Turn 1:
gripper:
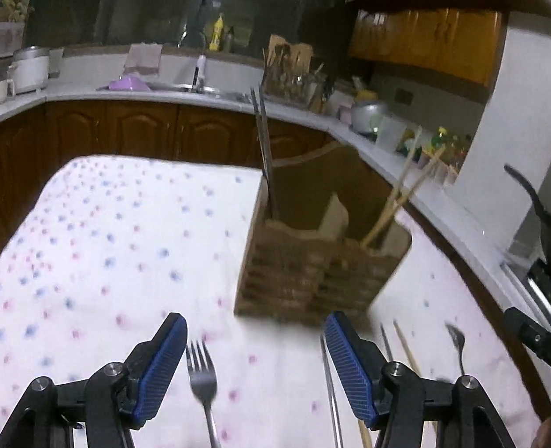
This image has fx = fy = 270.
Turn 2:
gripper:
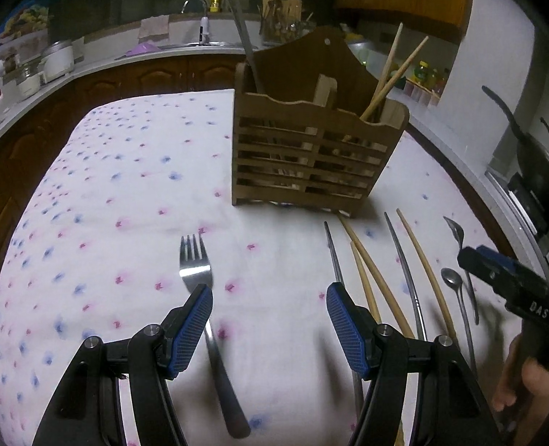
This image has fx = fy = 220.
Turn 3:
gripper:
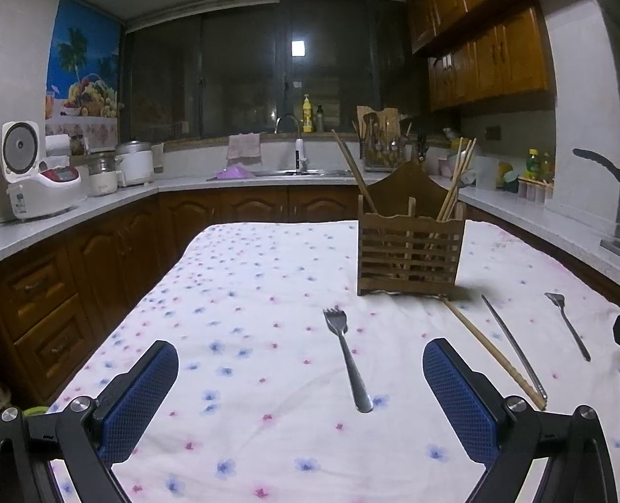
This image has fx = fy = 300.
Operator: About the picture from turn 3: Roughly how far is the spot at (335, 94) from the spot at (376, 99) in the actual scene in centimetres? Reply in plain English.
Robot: About 29.6cm apart.
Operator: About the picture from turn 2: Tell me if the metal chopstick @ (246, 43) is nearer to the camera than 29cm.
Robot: Yes.
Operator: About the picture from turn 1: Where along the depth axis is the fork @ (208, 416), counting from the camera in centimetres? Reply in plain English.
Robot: Looks like 17.3cm.
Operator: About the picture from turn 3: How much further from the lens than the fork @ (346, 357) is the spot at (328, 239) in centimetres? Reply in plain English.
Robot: Estimated 36.3cm.
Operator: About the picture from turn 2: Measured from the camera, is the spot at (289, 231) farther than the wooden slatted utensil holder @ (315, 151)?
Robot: Yes.
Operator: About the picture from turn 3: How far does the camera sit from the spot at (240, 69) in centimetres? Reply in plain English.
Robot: It's 187.8cm away.
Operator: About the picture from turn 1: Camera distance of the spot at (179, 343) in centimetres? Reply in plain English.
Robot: About 10.2cm from the camera.
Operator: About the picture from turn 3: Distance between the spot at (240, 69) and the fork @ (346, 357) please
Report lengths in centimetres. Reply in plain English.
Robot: ~222.9cm
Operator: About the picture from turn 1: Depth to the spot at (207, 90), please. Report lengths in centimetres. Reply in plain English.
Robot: It's roughly 142.8cm from the lens.
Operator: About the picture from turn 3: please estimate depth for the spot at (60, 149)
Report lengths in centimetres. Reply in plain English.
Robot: Its depth is about 117.2cm.
